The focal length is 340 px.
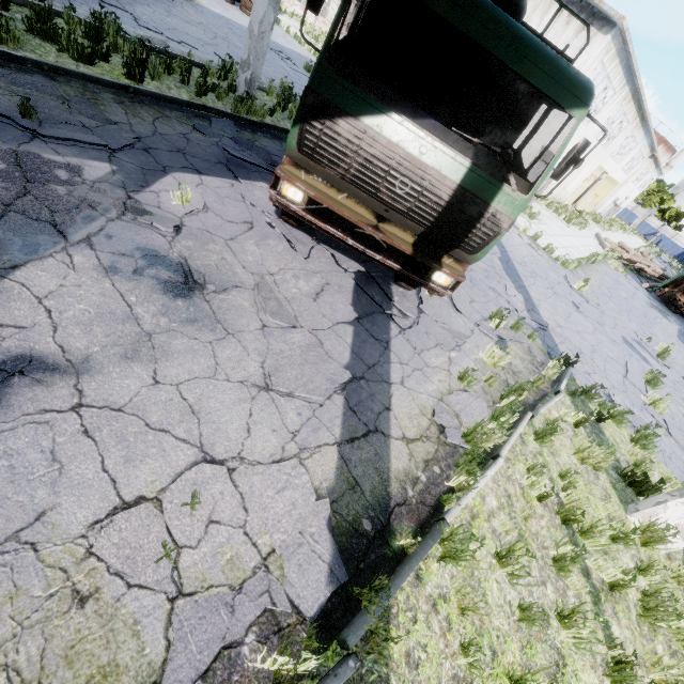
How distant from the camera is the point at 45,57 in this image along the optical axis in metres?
6.05

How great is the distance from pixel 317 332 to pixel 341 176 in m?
1.97

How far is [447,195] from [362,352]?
7.38 feet

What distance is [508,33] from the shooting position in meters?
3.50

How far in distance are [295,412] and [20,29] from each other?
8.87 metres

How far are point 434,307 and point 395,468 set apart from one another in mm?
3697

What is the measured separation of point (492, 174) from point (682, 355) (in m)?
16.5

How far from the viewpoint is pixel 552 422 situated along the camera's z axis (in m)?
5.70

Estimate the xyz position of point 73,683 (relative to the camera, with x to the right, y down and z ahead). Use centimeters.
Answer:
(-146, 186, 186)

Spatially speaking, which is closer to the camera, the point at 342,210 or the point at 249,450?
the point at 249,450

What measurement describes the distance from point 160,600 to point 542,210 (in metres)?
28.8

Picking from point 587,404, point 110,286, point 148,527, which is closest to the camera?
point 148,527

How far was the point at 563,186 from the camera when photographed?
1143 inches

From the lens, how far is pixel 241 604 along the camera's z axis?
2.38 metres

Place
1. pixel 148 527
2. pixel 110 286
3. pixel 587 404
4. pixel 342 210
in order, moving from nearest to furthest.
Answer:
pixel 148 527 → pixel 110 286 → pixel 342 210 → pixel 587 404

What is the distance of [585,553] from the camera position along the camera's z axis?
3.82 m

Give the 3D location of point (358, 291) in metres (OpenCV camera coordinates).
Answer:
(0.28, -0.85, 5.74)

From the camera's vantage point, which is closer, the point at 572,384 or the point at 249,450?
the point at 249,450

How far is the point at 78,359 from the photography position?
9.75 ft

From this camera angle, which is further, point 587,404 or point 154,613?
point 587,404

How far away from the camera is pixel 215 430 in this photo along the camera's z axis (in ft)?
10.2

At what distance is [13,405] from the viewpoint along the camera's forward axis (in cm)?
254

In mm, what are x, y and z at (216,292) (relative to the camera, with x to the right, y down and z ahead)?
(-1563, -619, 4258)
